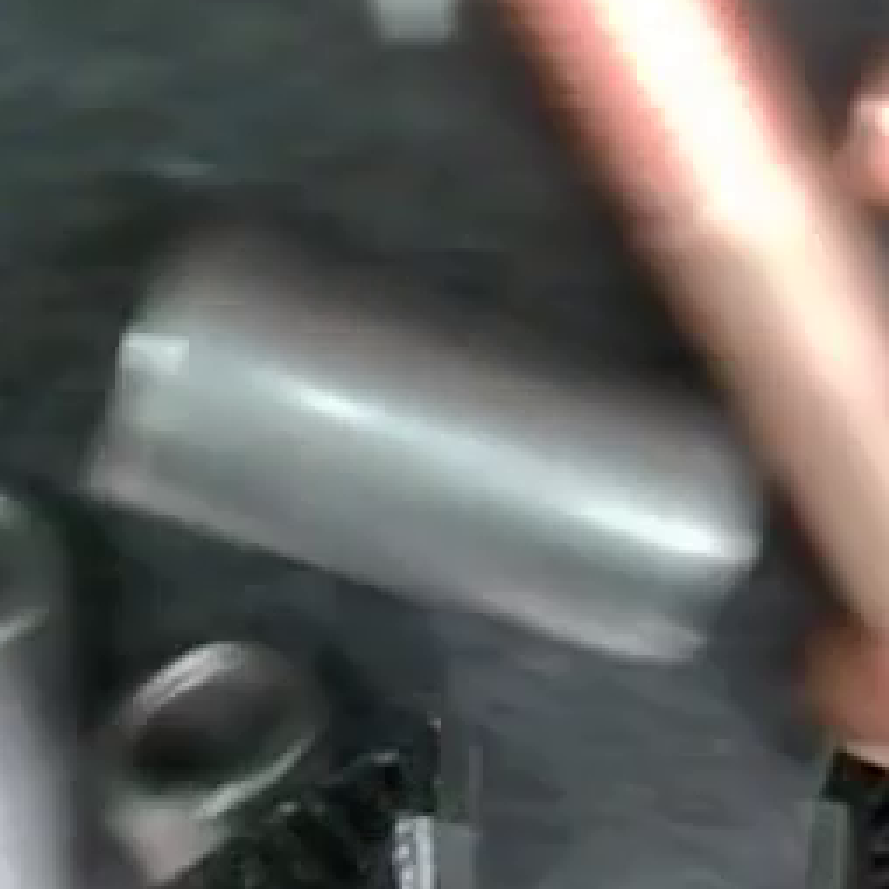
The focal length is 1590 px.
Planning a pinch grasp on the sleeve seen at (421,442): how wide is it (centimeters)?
1.7 cm
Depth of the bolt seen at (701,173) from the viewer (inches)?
3.3 in
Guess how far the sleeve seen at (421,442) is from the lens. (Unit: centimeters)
8.8 cm
